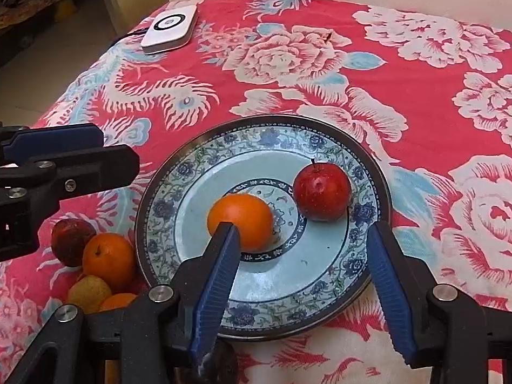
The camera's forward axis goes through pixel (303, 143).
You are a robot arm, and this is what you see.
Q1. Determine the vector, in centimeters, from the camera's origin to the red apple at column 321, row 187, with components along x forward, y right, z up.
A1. (16.9, 0.8, -2.1)

